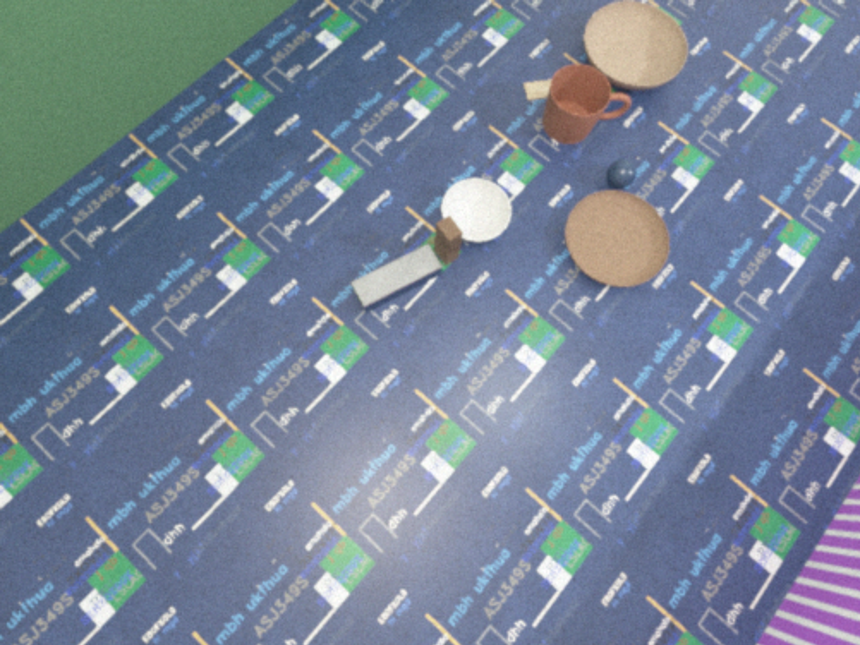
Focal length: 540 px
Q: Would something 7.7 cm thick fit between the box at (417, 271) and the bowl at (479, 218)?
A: nope
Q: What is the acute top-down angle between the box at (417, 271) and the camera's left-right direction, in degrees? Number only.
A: 29
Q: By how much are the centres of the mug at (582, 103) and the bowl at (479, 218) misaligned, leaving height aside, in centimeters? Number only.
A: 23.2
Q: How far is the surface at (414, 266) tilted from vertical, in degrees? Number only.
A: 89
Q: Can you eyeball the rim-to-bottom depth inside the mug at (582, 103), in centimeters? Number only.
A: 7.0
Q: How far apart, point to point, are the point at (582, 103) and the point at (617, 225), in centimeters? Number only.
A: 21.3
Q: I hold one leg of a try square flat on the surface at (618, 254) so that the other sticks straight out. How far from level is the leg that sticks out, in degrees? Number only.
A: 90
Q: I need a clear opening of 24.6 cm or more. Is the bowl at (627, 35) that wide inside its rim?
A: nope
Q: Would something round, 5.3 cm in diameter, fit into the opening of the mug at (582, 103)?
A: yep
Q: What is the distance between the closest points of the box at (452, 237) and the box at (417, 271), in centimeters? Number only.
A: 0.9
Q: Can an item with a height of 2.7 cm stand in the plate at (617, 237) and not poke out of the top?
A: nope
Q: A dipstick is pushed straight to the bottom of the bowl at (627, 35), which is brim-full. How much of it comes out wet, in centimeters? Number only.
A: 3.9
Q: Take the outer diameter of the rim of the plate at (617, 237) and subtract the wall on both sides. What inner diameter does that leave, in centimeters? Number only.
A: 15.1
